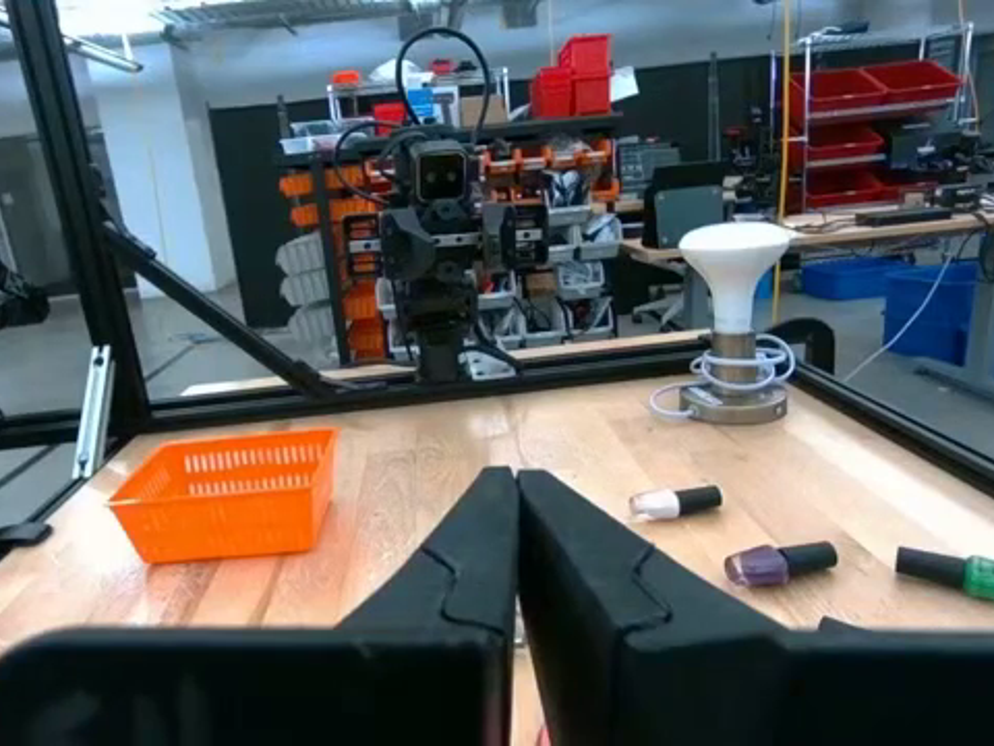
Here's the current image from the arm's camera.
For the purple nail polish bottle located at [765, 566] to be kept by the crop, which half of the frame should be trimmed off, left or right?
Left
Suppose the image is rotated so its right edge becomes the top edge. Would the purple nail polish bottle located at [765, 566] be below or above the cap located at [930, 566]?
Below
